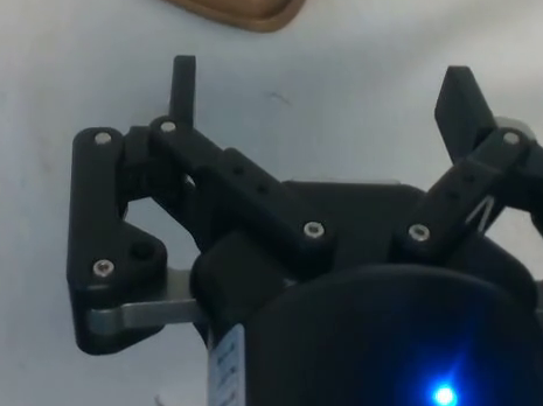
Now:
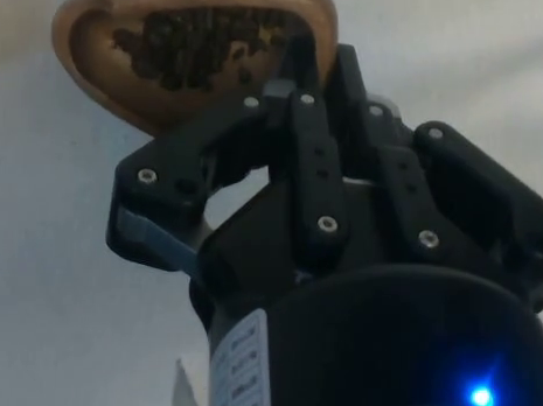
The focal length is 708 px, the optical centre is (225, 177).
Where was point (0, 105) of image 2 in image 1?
out of view
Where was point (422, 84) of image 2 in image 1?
[332, 78]
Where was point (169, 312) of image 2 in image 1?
[130, 351]
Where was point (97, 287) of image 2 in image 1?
[46, 337]
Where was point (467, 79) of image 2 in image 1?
[384, 64]
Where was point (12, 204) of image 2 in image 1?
out of view
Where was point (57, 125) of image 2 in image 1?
out of view
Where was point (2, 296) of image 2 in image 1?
out of view
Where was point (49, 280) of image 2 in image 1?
out of view
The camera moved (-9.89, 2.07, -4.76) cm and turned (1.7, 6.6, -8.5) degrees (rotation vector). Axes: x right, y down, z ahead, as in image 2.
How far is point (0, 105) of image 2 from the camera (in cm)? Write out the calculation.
Match in image 1: out of view, so can't triangulate
Depth by eye: about 41.5 cm
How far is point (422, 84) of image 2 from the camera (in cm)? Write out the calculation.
Match in image 1: (332, 78)
Lens distortion: small
With the camera's turn undone = (332, 78) rotated by (-1.7, -6.6, 8.5) degrees = (261, 111)
Shift in x = 261 - 422 = -161 px
Pixels from centre = 261 - 225 = 36 px
Depth = (focal length * move right - pixels from centre * move ahead) / shift = (708 * (-9.89) - 36 * (-4.76)) / (-161) = (-7002.12 - (-171.36)) / (-161) = -6830.76 / (-161) = 42.4 cm
